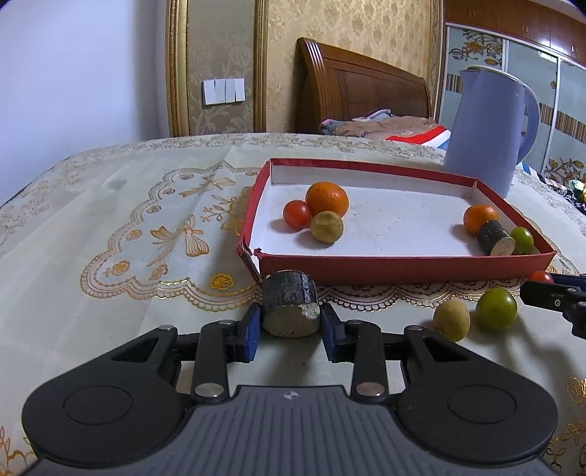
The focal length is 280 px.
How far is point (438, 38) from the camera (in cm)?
201.8
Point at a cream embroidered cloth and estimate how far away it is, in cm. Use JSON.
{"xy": [121, 230], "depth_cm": 25.3}
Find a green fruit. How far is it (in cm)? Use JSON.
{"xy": [495, 314], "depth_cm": 15.2}
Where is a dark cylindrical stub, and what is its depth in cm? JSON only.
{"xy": [289, 294], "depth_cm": 14.3}
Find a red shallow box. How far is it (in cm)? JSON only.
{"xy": [405, 233], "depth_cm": 26.5}
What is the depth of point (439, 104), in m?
2.825
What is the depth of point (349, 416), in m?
0.051
